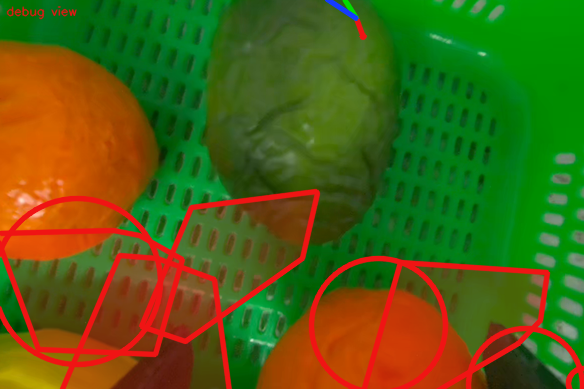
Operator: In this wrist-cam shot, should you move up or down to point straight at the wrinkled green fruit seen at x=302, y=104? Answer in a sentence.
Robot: To point right at the wrinkled green fruit seen at x=302, y=104, the image-frame shift for the gripper is up.
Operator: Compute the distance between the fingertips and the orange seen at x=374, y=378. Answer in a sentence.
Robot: The orange seen at x=374, y=378 lies roughly 0.020 m from the fingertips.
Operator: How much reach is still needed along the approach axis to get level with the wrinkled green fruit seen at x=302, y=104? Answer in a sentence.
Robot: For the fingertips to be even with the wrinkled green fruit seen at x=302, y=104, the arm must advance 0.010 m.
